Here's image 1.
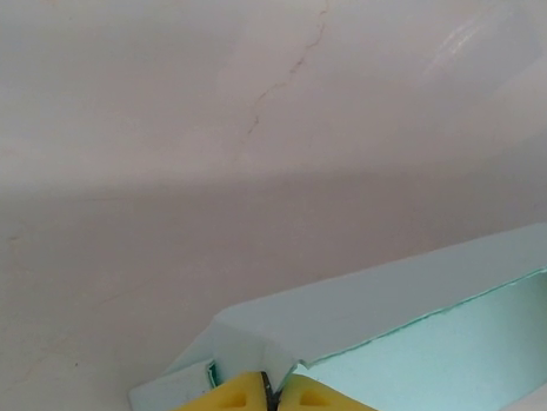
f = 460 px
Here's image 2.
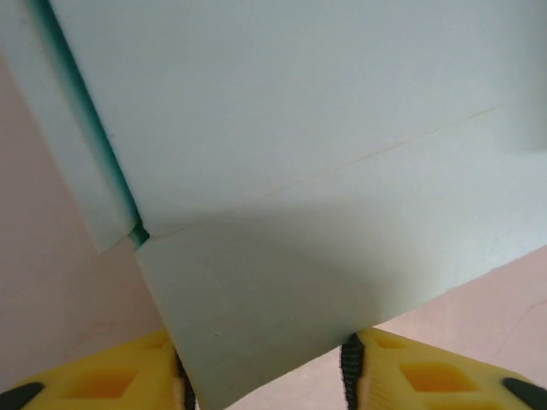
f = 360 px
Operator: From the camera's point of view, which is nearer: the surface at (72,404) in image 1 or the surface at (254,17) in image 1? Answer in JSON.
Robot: {"estimate": "surface at (72,404) in image 1"}
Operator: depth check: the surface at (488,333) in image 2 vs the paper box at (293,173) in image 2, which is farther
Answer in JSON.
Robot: {"estimate": "surface at (488,333) in image 2"}
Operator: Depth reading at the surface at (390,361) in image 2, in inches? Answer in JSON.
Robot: {"estimate_in": 2.8}
